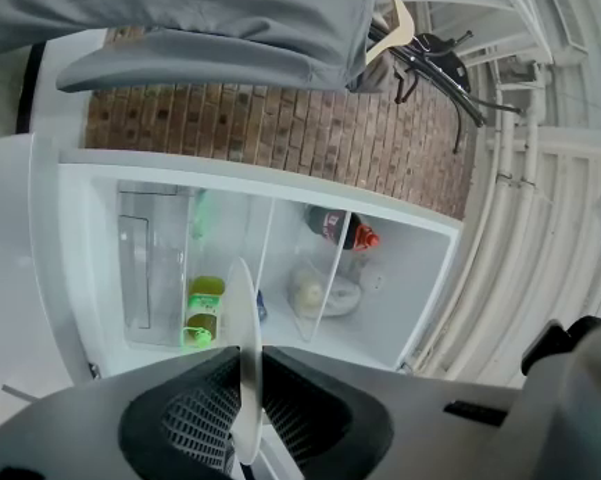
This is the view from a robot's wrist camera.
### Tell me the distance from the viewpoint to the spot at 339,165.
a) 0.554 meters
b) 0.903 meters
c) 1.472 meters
b)

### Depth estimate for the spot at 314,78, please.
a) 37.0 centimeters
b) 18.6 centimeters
a)

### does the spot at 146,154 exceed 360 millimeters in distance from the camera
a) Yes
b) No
b)

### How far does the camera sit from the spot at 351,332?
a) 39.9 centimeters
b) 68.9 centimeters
b)

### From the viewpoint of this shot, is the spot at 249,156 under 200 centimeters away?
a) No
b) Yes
b)

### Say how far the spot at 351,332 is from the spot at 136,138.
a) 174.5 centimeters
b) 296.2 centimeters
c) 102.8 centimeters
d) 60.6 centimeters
c)

